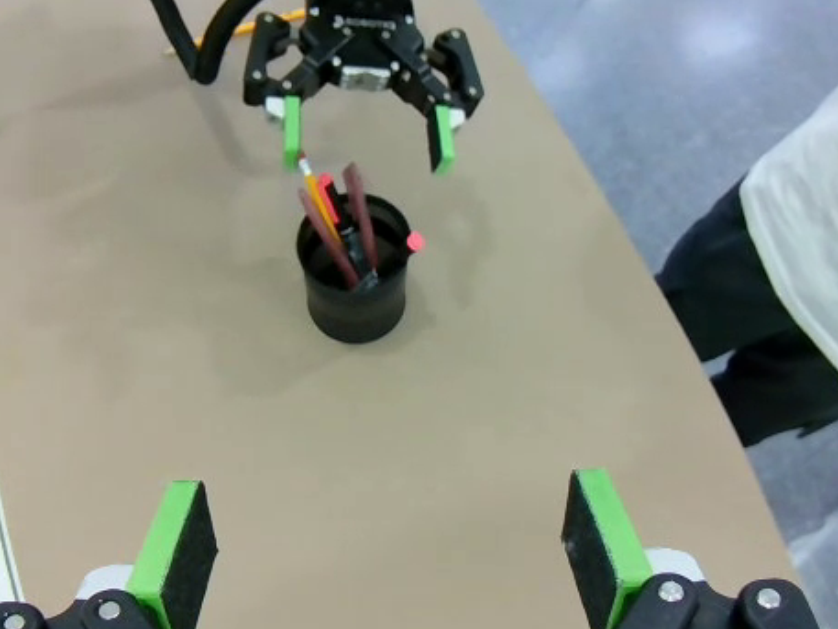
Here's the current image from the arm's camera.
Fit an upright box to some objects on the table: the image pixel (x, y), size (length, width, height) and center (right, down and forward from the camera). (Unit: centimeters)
- black pen holder: [358, 316], [8.7, 7.9, 9.2], [-4.6, -2.5, 51.1] cm

